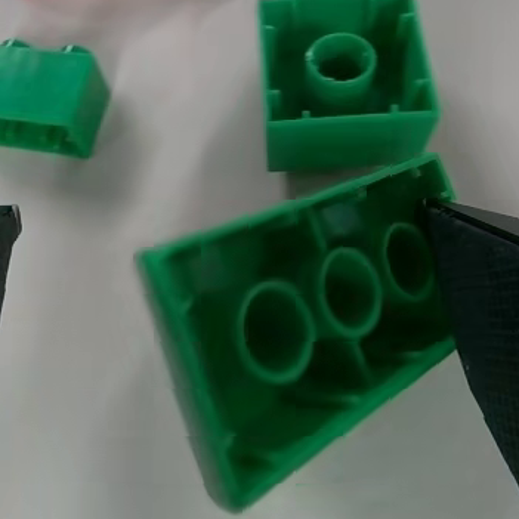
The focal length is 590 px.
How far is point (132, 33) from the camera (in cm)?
15.8
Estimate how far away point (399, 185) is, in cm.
10.7
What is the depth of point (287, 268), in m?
0.093
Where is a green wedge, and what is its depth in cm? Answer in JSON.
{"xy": [312, 339], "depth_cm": 8.8}
